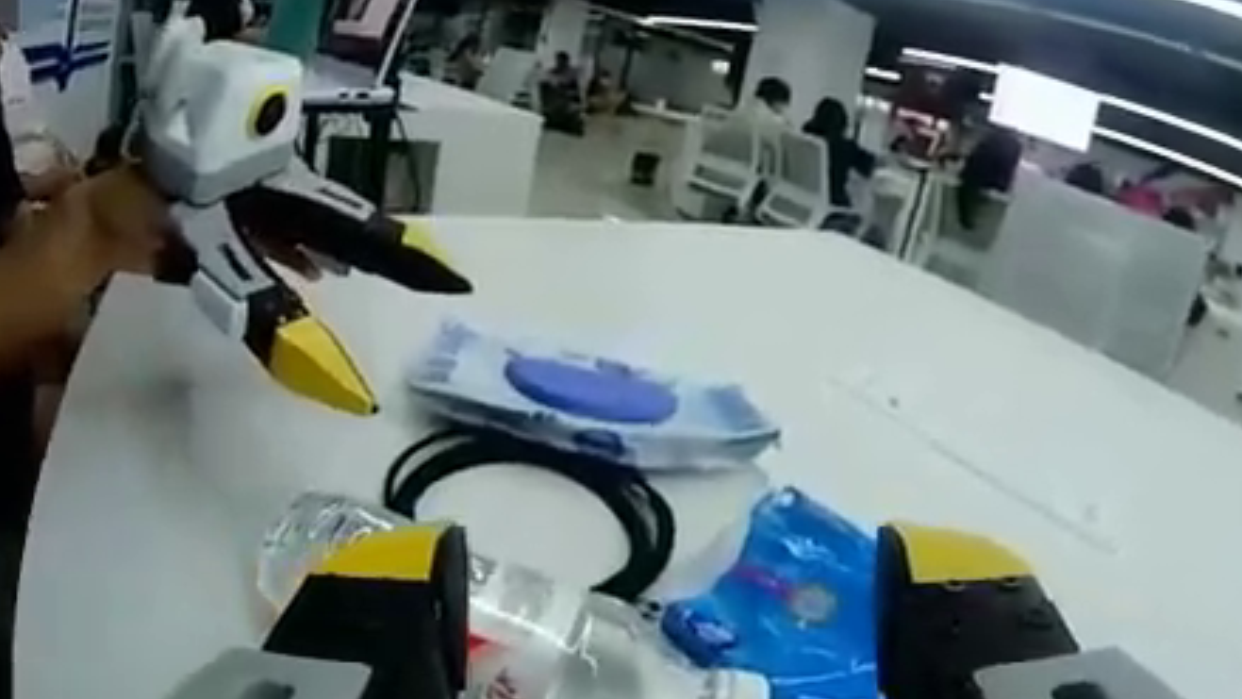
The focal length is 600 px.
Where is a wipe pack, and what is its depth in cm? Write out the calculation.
Location: (584, 403)
Edges: (416, 363), (769, 445)
Size in pixels = √((769 − 416)² + (445 − 363)²) = 362 px
Physical size ≈ 20.7 cm
Depth = focal length × physical size / size in pixels = 600 × 20.7 / 362 = 34.3 cm
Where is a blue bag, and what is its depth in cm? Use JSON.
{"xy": [790, 615], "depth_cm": 19.3}
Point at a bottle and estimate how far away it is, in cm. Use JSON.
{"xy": [570, 677], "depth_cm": 14.1}
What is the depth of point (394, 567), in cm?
8.2
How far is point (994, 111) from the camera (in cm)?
305.4
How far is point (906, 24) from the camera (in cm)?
462.6
